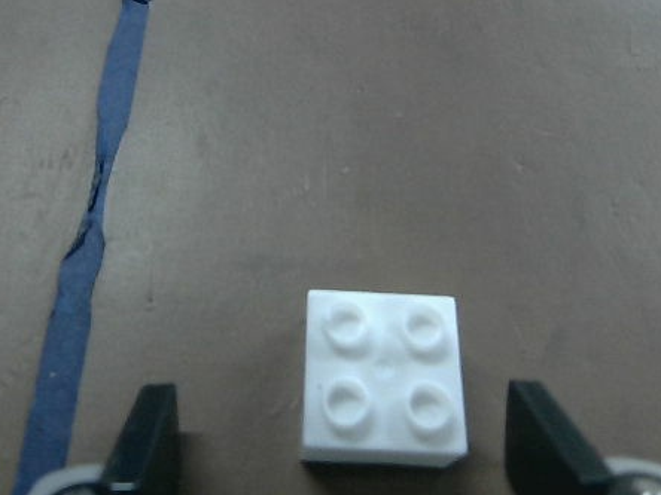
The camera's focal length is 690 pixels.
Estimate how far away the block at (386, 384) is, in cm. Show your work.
Physical size ≈ 3.3 cm
Opposite edges: (383, 462), (390, 294)
Size in pixels = √((390 - 383)² + (462 - 294)²) = 168 px
Depth = focal length × physical size / size in pixels = 690 × 3.3 / 168 = 13.6 cm
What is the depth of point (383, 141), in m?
0.19
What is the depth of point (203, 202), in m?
0.18
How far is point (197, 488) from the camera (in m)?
0.15
